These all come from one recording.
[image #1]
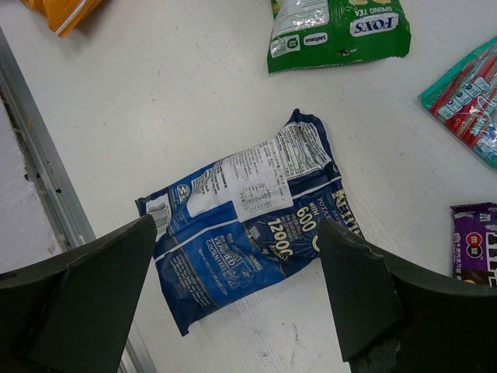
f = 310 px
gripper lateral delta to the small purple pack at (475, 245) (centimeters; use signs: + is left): -18.7
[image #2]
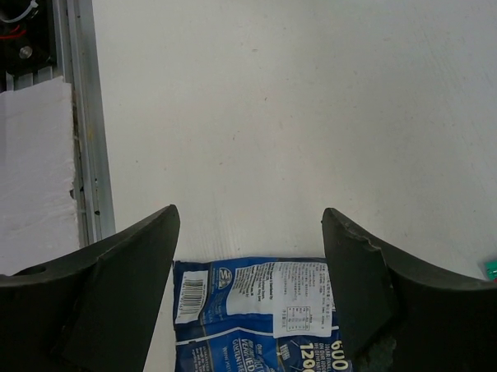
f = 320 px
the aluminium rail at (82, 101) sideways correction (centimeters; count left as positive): +23.3
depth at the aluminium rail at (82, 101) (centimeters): 42.0
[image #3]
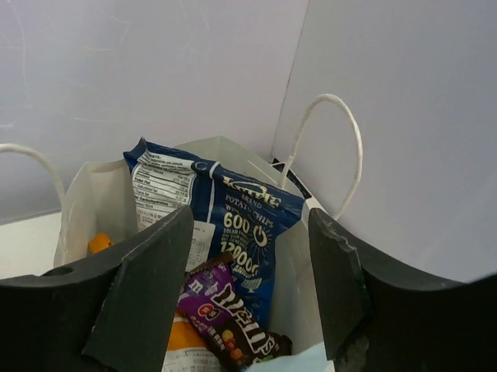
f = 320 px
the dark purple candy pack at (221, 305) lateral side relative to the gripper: left
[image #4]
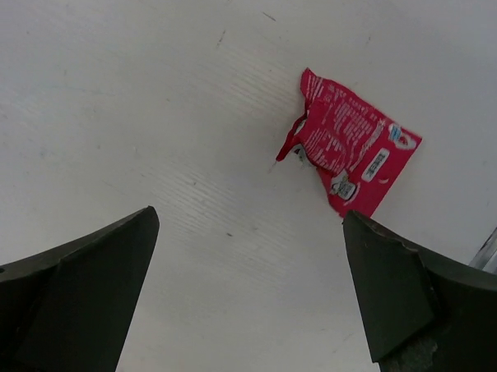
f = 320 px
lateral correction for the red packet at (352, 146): right
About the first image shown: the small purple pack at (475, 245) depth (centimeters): 24.0
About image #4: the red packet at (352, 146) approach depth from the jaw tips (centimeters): 8.8
